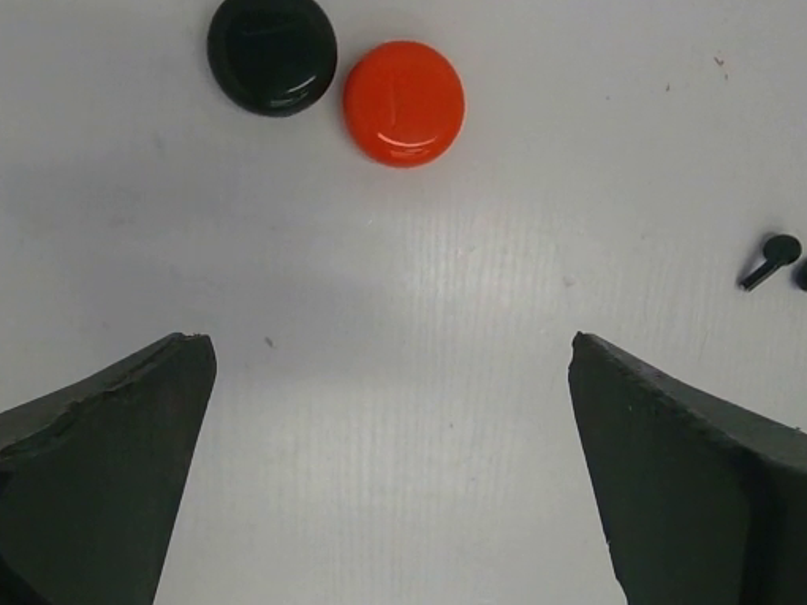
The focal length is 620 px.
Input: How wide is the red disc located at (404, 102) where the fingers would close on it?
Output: The width of the red disc located at (404, 102) is 4.7cm.
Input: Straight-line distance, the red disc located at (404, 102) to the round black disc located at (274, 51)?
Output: The red disc located at (404, 102) and the round black disc located at (274, 51) sit about 5.2cm from each other.
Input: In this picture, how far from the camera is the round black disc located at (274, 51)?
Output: Measured from the camera, the round black disc located at (274, 51) is 22.9cm away.
